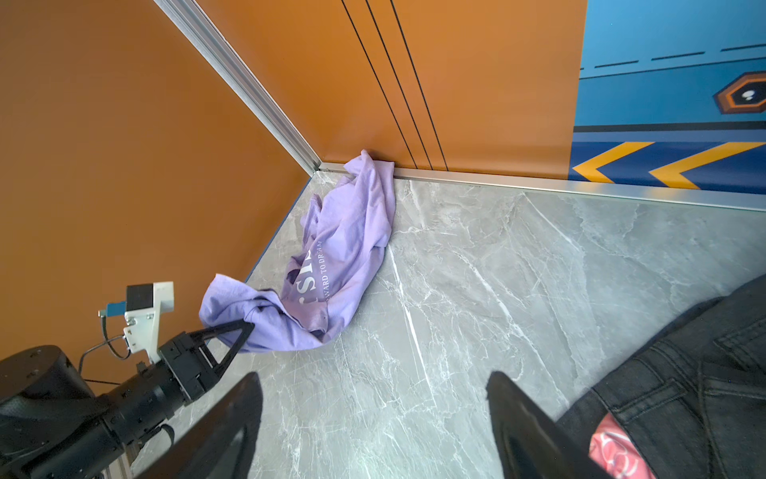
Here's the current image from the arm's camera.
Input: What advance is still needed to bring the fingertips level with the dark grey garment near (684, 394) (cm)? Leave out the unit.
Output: 8.2
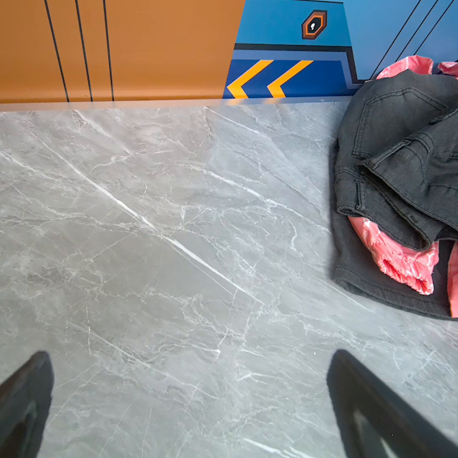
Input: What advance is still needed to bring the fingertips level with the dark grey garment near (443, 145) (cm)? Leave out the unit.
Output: 29.7
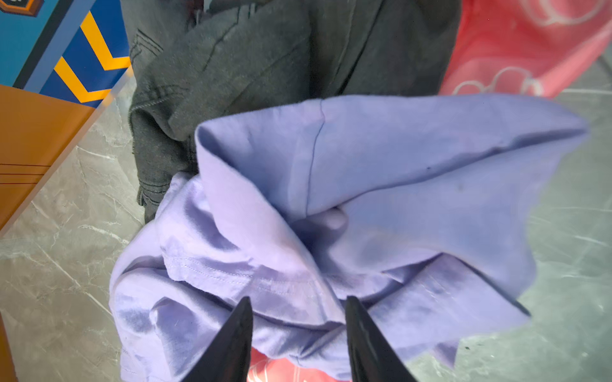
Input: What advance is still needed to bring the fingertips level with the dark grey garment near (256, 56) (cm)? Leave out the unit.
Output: 6.3
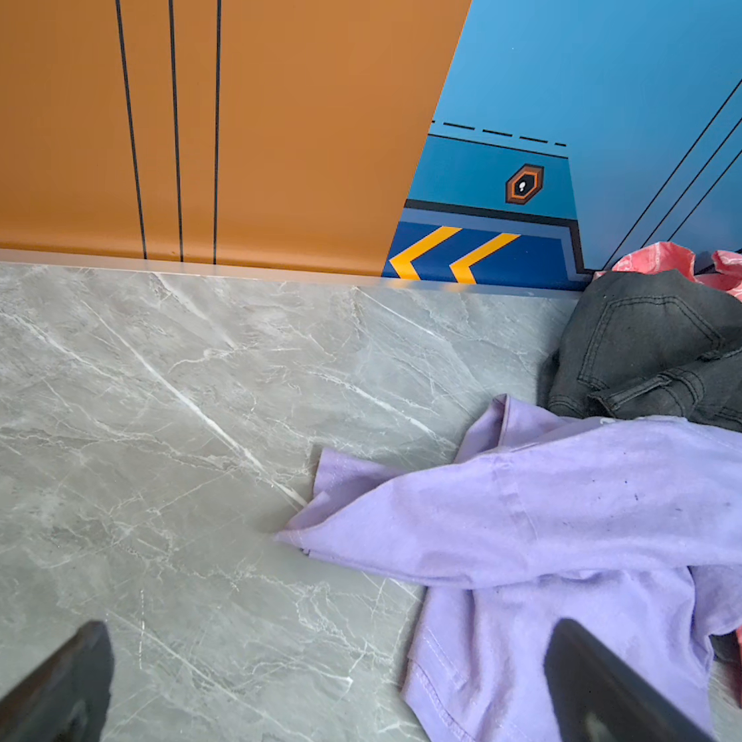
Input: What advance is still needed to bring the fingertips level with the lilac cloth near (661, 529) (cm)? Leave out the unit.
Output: 16.8
